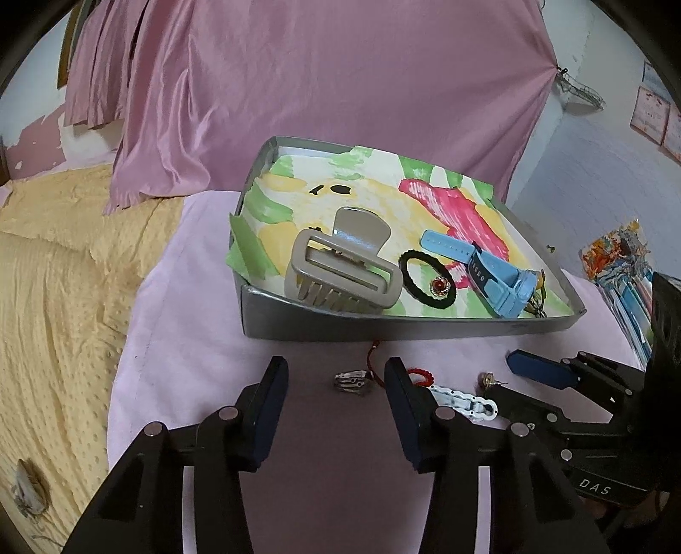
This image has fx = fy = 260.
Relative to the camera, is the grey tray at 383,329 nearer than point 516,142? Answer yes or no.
yes
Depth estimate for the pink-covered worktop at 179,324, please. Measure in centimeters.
approximately 12.3 cm
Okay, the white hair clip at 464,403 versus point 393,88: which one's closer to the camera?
the white hair clip at 464,403
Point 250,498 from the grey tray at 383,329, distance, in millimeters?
approximately 104 mm
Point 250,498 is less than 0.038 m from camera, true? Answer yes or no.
no
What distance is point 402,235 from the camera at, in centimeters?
approximately 22.6 cm
